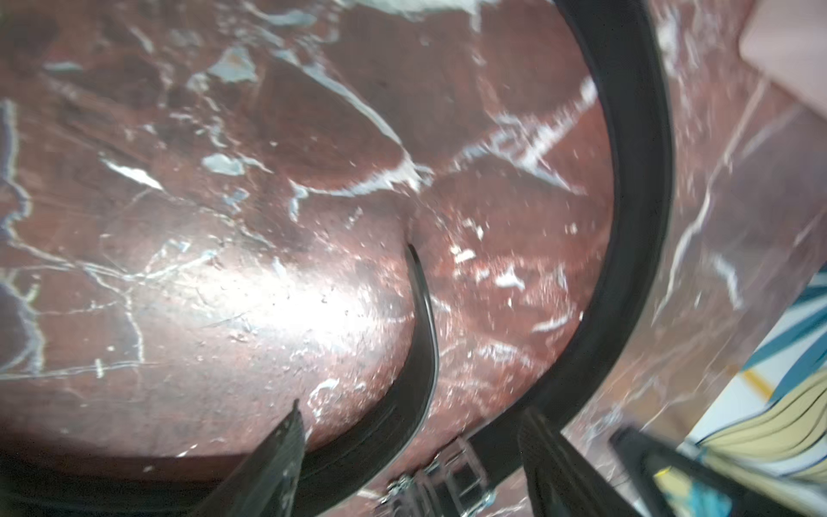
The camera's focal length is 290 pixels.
Do I correct left or right to get aligned with the rectangular metal buckle at (x=446, y=490)? Answer: right
wrist camera vertical offset from the gripper's centerline to the rectangular metal buckle at (x=446, y=490) Answer: 145 millimetres down
How far into the scene is the rectangular metal buckle at (x=446, y=490), counting from the camera? Answer: 208 millimetres
